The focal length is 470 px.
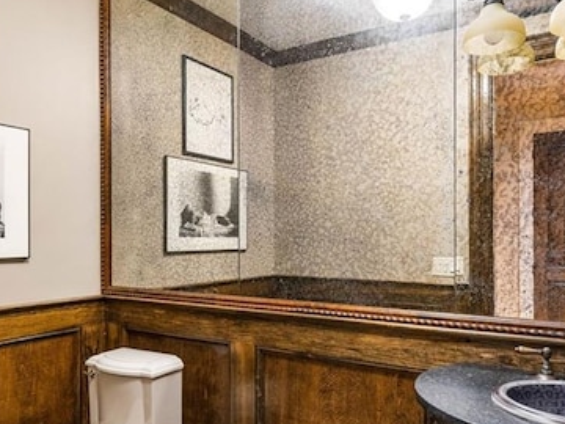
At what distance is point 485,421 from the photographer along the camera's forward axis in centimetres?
101

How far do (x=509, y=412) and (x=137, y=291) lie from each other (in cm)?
191

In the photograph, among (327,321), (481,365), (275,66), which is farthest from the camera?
(275,66)

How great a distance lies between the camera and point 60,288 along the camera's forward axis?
2385 mm

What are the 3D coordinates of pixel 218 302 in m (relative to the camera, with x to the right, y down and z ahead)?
(-0.28, 0.41, 2.13)

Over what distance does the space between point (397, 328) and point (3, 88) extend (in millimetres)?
1968

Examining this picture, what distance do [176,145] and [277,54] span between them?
679mm

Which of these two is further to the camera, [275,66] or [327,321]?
[275,66]

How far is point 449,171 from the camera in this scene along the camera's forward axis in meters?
1.71

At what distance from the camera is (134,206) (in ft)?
8.36

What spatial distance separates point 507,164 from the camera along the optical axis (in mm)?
1592

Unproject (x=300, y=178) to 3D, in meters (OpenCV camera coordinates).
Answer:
(0.08, -0.14, 2.06)

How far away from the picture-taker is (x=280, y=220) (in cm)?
209

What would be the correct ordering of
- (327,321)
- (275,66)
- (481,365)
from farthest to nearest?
1. (275,66)
2. (327,321)
3. (481,365)

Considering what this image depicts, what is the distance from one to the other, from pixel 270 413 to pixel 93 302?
3.82 ft

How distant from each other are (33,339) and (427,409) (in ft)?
6.19

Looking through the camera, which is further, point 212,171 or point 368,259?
point 212,171

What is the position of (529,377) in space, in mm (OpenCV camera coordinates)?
(724, 484, 1296)

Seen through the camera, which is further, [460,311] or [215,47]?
[215,47]

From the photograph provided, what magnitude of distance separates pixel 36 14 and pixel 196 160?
0.98 meters

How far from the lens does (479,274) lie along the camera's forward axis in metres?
1.58

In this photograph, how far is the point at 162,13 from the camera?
8.38 ft

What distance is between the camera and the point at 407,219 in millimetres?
1799
